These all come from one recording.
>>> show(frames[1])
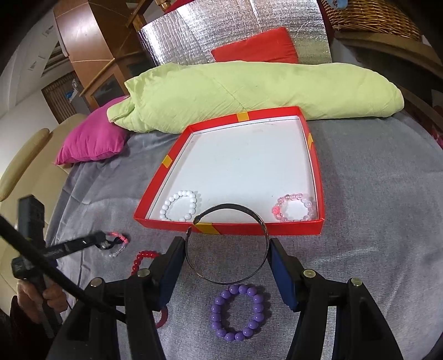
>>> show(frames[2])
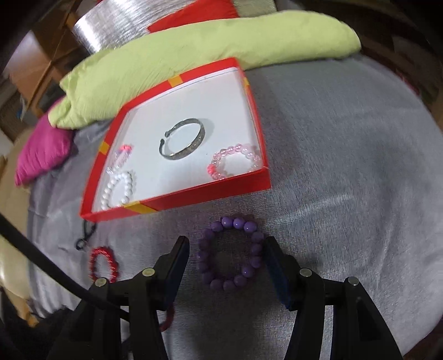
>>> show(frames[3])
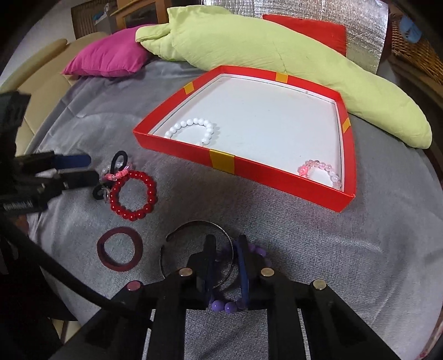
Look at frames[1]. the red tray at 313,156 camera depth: 7.9 inches
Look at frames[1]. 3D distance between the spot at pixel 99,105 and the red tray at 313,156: 48.6 inches
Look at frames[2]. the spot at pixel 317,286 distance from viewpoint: 2.5 inches
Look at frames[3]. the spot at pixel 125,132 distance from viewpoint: 9.2 inches
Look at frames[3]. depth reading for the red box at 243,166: 6.0 inches
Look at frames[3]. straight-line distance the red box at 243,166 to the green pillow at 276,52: 11.3 inches
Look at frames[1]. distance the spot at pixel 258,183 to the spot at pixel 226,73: 10.7 inches
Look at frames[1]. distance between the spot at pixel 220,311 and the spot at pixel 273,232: 3.9 inches
